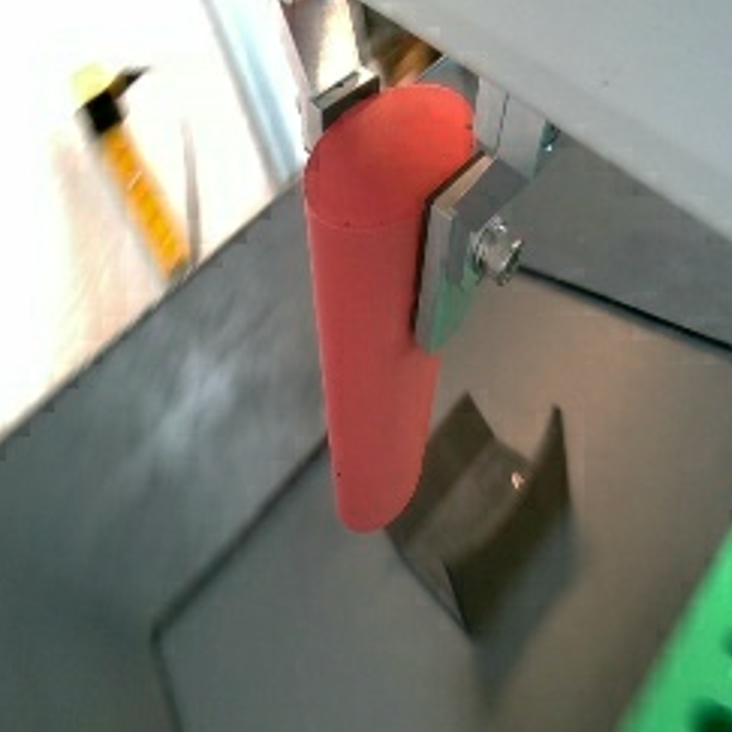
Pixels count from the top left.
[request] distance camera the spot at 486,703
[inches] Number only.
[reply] 12.4
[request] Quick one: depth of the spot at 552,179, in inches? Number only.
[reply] 21.4
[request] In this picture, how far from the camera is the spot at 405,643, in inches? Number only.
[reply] 14.2
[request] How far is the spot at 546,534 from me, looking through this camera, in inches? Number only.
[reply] 14.5
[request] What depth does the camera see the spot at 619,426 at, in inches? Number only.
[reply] 15.8
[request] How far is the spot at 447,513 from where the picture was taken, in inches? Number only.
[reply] 15.9
